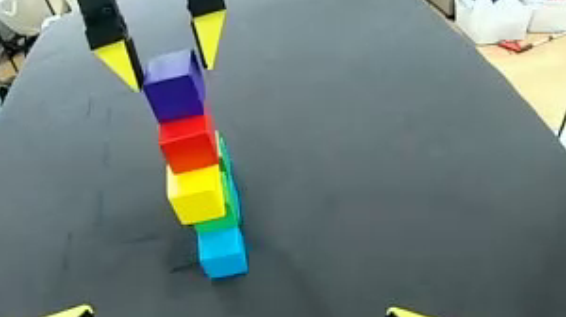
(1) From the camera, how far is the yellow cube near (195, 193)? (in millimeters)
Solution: 244
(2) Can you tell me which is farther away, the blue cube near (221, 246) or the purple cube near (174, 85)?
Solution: blue cube
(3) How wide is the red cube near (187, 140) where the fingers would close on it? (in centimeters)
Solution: 3.3
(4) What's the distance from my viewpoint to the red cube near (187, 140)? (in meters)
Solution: 0.239
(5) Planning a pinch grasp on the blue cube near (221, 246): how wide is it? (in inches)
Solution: 1.3
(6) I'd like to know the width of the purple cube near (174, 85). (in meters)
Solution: 0.035
